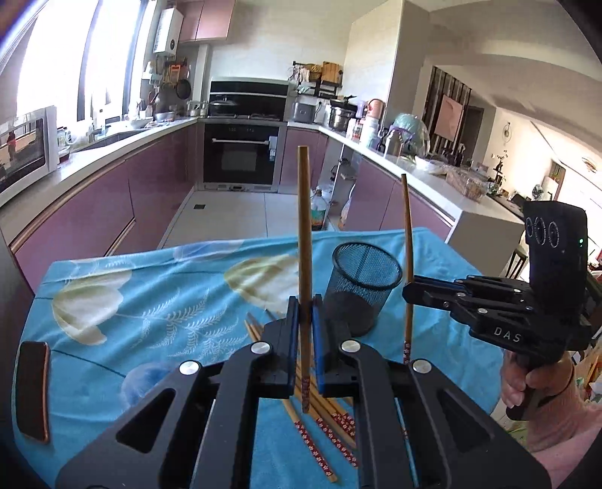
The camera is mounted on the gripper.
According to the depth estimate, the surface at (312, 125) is 2.12 m from the camera.
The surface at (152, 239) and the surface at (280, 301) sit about 1.27 m from each other.
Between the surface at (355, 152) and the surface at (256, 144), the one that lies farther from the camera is the surface at (256, 144).
